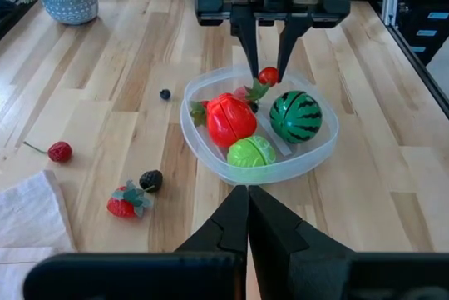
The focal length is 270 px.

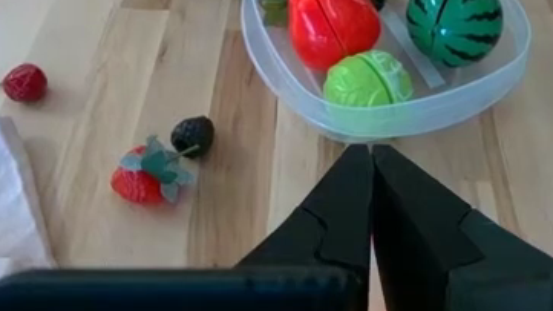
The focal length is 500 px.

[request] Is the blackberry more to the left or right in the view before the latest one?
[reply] Left
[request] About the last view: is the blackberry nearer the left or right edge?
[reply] Left
